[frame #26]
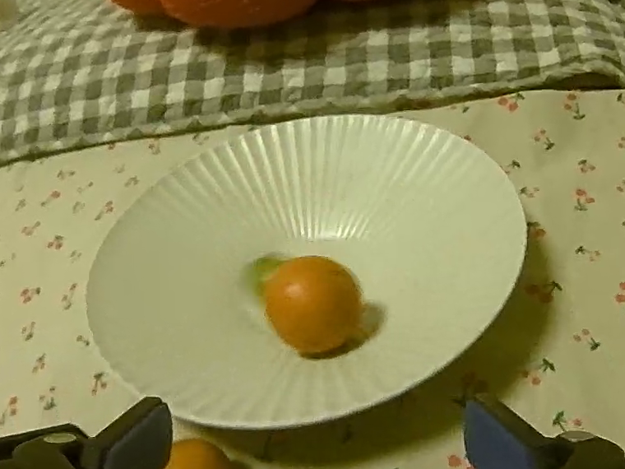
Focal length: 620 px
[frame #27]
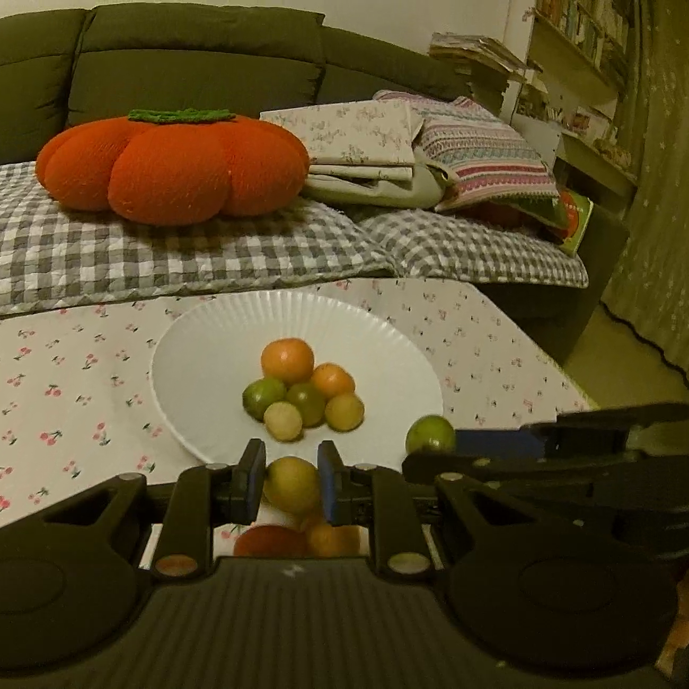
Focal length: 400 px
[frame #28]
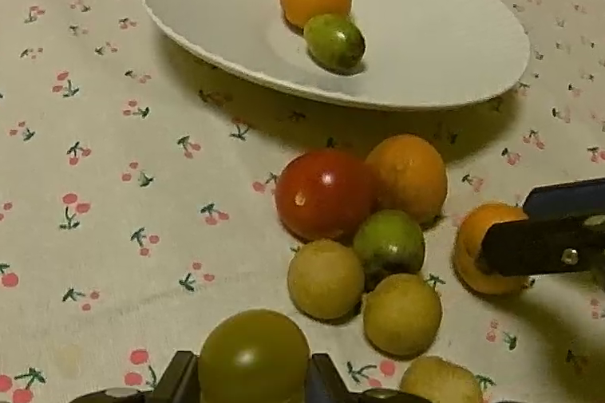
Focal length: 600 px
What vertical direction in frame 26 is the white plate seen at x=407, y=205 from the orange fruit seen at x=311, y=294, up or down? Up.
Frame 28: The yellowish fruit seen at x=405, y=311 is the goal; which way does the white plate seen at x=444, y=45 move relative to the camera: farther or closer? Closer.
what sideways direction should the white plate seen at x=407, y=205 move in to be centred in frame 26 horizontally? Left.
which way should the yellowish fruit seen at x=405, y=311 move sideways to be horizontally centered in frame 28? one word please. Left.
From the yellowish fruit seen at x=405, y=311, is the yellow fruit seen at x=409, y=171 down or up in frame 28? Up.
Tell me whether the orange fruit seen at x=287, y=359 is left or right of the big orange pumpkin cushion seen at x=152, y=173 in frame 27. Right.
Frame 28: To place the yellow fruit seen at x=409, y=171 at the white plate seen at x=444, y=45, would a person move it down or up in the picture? Up.
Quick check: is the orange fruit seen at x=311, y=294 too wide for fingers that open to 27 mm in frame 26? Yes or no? Yes.
